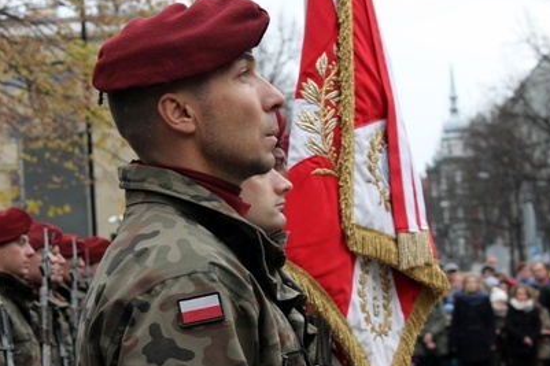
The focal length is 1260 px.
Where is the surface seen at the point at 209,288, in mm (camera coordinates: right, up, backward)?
(-110, -177, -2111)

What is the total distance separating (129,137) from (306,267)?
248 centimetres

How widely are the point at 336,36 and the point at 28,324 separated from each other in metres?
2.28

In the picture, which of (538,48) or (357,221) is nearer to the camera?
(357,221)

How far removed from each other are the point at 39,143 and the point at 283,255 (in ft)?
57.0

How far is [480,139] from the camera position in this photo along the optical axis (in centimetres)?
5763

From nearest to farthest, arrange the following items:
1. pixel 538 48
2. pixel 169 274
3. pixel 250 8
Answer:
pixel 169 274
pixel 250 8
pixel 538 48

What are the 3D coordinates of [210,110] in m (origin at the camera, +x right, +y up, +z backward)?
(-0.12, 0.14, -2.43)

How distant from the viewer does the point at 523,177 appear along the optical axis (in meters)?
49.9

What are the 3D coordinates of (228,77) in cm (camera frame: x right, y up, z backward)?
(-9, 20, -245)

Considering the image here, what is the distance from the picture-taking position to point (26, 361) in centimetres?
611

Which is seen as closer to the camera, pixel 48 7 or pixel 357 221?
pixel 357 221

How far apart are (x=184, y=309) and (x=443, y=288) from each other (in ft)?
10.3

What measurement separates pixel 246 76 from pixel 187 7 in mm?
217

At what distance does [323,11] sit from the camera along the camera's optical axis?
533 cm

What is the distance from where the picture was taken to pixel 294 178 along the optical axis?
16.6 ft

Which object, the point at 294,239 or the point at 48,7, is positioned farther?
the point at 48,7

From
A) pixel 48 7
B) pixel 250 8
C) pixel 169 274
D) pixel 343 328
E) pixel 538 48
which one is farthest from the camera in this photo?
pixel 538 48

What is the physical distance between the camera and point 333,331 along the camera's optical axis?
4.79m

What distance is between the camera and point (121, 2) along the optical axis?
57.5 feet

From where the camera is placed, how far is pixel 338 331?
15.7 feet

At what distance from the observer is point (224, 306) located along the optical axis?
2095mm

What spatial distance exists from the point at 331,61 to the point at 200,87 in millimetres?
2869
